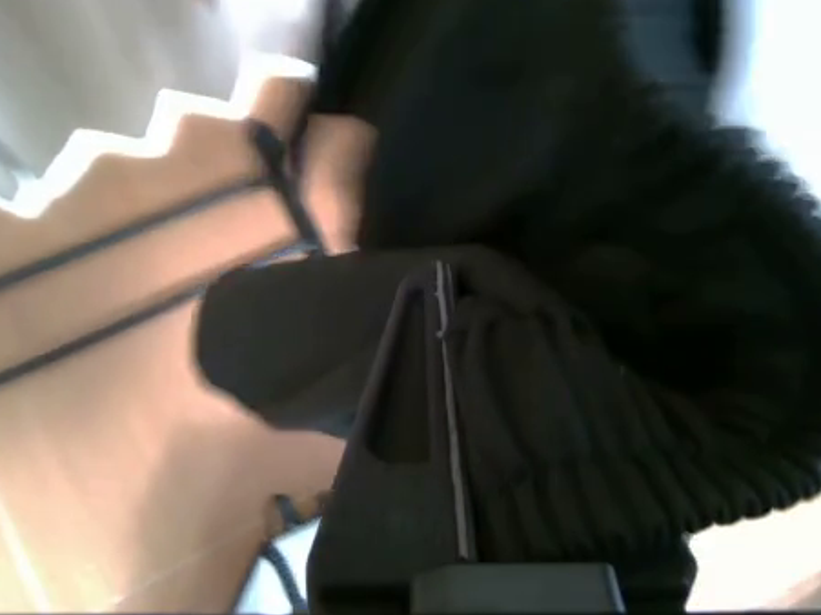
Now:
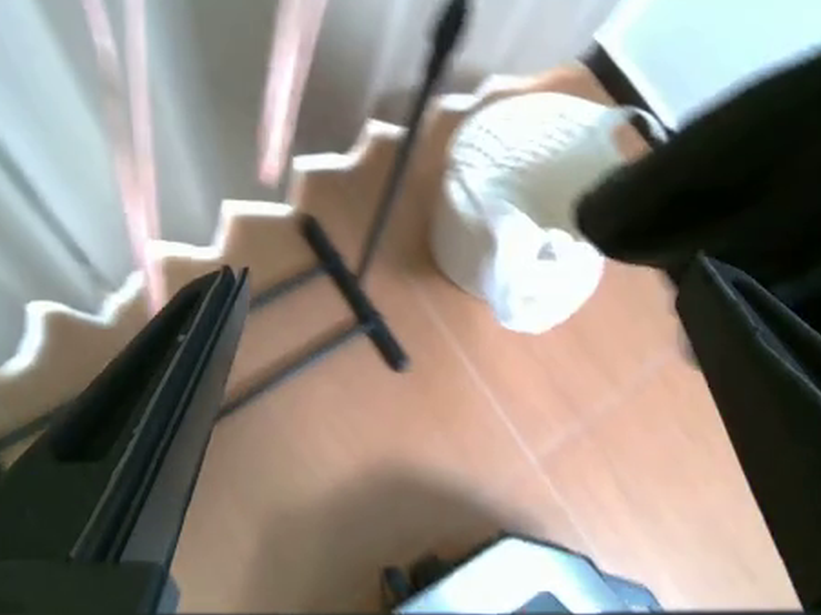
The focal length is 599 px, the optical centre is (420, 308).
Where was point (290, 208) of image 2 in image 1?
[243, 112]
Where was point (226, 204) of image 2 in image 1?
[166, 94]
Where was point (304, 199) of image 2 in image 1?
[260, 104]
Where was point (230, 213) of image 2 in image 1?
[176, 109]
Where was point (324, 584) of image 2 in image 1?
[228, 505]
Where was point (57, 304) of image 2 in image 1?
out of view
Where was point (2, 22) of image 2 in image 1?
out of view
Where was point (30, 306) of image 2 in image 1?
out of view
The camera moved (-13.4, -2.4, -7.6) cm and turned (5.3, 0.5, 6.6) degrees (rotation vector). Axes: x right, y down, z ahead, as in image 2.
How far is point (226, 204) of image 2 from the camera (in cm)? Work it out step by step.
In image 1: (166, 94)
Lens distortion: small
With the camera's turn undone = (166, 94) rotated by (-5.3, -0.5, -6.6) degrees = (147, 184)
Parallax in x = 147 - 226 = -79 px
Pixels from centre = 147 - 420 = -273 px
Depth = (focal length × move right - pixels from centre × move ahead) / parallax = (599 × (-13.4) - (-273) × (-7.6)) / (-79) = (-8026.6 - 2074.8) / (-79) = -10101.4 / (-79) = 127.9 cm
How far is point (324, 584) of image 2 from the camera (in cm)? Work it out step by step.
In image 1: (228, 505)
Lens distortion: small
With the camera's turn undone = (228, 505) rotated by (-5.3, -0.5, -6.6) degrees = (243, 591)
Parallax in x = 243 - 324 = -81 px
Pixels from centre = 243 - 420 = -177 px
Depth = (focal length × move right - pixels from centre × move ahead) / parallax = (599 × (-13.4) - (-177) × (-7.6)) / (-81) = (-8026.6 - 1345.2) / (-81) = -9371.8 / (-81) = 115.7 cm
